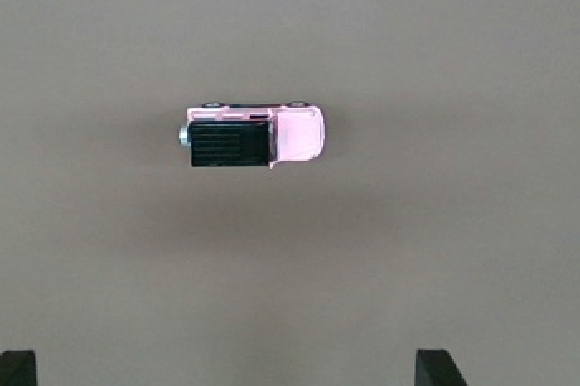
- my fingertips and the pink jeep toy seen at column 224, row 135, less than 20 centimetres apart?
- no
